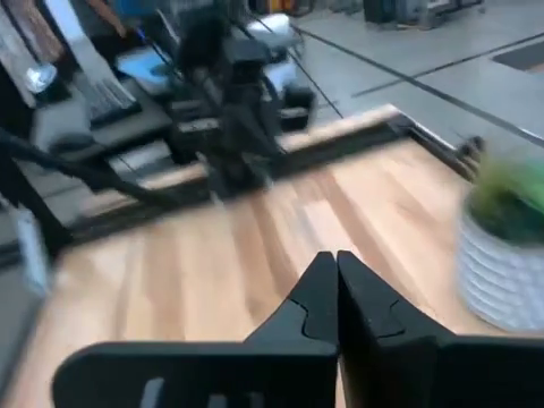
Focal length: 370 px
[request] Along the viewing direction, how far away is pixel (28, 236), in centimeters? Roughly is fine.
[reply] 65 cm
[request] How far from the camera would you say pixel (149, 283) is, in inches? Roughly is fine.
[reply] 24 in
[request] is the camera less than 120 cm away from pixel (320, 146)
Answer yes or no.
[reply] yes
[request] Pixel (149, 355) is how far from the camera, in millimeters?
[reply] 35 mm
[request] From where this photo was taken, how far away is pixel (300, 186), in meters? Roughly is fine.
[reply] 0.73 m
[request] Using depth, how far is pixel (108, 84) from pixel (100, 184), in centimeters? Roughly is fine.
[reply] 88 cm
